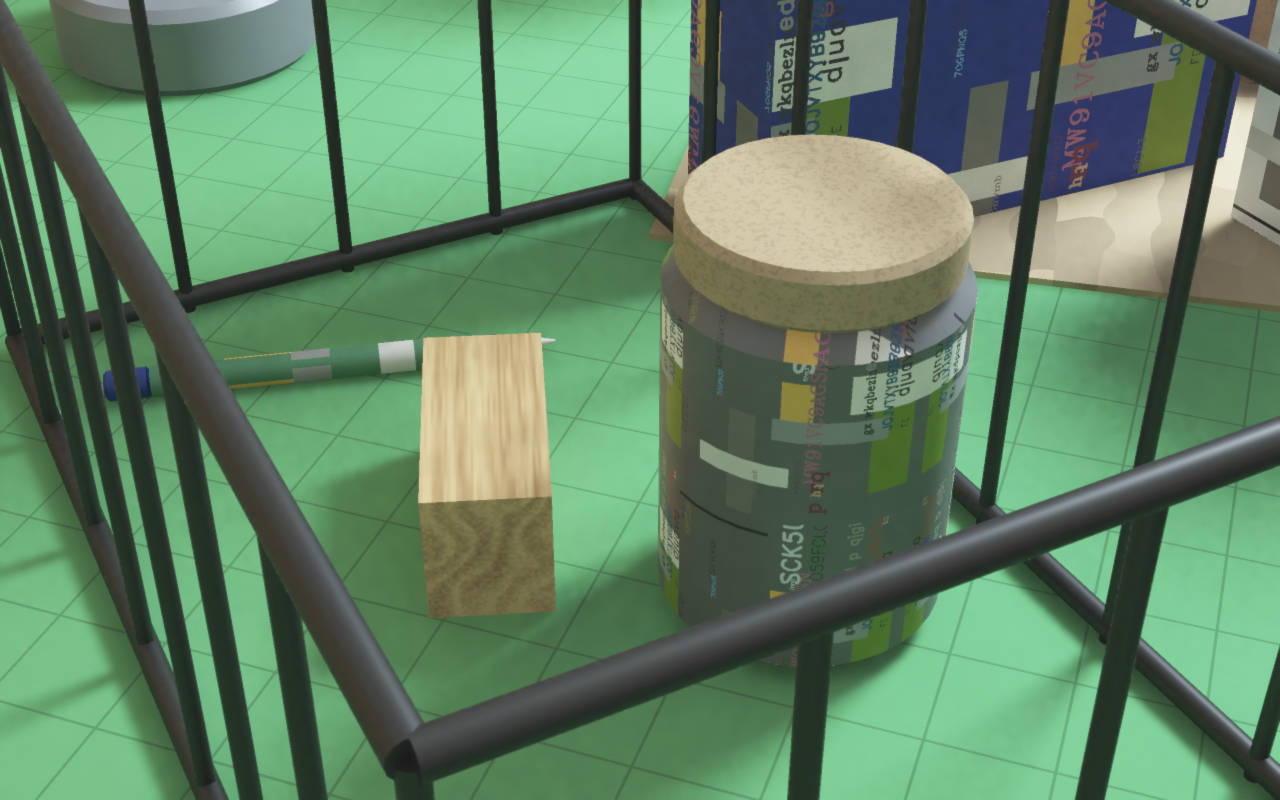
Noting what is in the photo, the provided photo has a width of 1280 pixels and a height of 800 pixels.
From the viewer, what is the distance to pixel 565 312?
562 mm

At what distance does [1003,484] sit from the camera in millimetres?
490

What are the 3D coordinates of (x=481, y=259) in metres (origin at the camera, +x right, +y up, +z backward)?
(-0.052, 0.046, -0.588)

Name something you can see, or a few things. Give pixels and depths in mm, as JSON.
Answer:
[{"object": "block", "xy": [485, 477], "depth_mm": 433}]

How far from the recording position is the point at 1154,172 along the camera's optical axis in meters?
0.630

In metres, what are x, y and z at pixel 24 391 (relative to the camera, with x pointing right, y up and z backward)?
(-0.181, 0.002, -0.526)

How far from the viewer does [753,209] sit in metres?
0.387

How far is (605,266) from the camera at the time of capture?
0.584 meters

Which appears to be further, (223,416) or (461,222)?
(461,222)

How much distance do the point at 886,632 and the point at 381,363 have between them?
0.183 m

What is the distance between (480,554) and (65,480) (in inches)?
4.95

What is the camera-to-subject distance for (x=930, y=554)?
22.0 centimetres

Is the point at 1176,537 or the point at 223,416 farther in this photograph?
the point at 1176,537

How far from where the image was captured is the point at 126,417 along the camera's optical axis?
0.333m

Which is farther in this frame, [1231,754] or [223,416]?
[1231,754]

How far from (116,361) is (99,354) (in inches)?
8.93

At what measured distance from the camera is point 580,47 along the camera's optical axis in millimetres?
724

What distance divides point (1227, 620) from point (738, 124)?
8.75 inches
